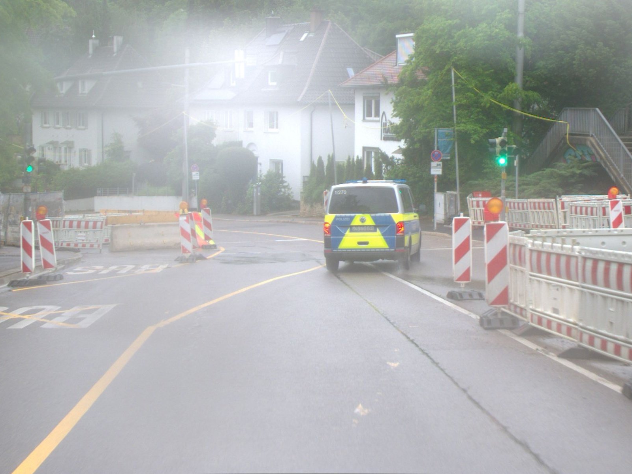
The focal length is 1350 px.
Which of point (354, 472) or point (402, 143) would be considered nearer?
point (354, 472)

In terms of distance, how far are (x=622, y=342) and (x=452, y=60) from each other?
132 ft

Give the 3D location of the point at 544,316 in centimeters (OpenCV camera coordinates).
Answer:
(262, 91, 1560)

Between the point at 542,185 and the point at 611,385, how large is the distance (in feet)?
121

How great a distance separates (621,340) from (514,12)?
38778mm

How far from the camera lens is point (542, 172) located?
47.8 meters

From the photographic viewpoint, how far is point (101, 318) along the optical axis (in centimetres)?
1809

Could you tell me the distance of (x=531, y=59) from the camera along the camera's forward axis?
5136 centimetres

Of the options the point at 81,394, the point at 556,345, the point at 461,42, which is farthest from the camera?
the point at 461,42

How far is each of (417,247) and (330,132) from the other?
1878 inches

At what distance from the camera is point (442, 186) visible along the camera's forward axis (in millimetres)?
57882

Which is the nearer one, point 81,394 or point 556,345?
point 81,394

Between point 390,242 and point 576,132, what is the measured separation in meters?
22.4

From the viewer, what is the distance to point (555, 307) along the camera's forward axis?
1514 cm

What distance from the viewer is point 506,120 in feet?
166

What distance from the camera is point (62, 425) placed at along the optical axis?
962 centimetres

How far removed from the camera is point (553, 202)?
43205mm

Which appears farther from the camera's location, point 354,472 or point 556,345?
point 556,345

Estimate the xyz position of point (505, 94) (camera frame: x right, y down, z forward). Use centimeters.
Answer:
(714, -533, 5097)

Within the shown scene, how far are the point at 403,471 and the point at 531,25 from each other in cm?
4498

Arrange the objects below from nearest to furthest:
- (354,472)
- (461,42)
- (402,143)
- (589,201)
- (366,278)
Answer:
(354,472)
(366,278)
(589,201)
(461,42)
(402,143)

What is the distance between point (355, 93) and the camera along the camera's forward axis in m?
76.8

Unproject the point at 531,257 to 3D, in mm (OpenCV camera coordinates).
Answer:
(2630, 245, 16509)
